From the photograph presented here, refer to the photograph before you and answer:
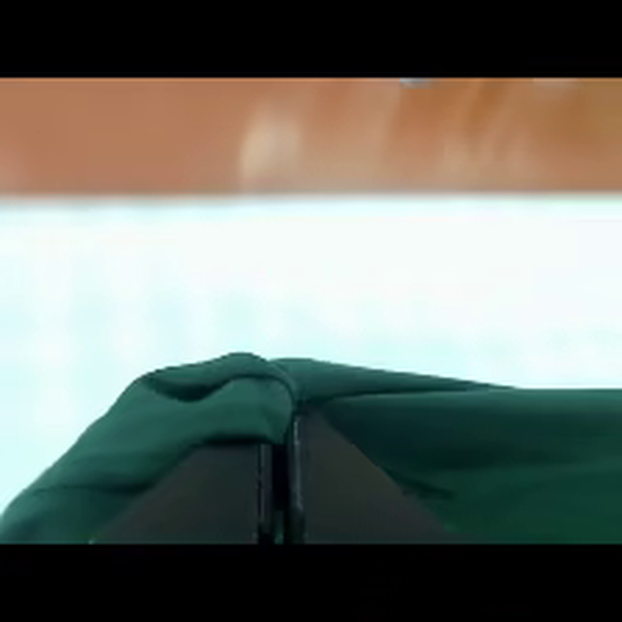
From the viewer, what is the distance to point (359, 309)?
67.8 centimetres

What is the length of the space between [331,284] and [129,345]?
8.32 inches

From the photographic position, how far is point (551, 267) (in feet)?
2.39

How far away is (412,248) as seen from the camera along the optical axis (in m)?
0.71

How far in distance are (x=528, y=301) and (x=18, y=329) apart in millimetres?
514

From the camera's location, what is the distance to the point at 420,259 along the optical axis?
0.71 metres

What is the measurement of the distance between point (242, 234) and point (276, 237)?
0.04 meters

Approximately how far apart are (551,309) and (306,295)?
0.861 ft

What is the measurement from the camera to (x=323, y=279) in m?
0.69

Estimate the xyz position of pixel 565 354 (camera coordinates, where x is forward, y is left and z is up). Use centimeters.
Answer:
(69.0, -28.5, -3.4)

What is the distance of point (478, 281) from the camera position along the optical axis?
2.329 ft

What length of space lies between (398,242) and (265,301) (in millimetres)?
162

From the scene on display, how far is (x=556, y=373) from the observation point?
68.1 centimetres

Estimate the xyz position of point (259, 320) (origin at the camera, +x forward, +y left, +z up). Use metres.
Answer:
(0.656, 0.030, 0.001)

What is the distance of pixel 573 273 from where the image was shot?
72.7 centimetres

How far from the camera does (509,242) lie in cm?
73.3

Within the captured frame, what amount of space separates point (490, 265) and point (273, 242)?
23.5cm

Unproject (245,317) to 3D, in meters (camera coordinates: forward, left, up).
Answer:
(0.656, 0.043, 0.004)
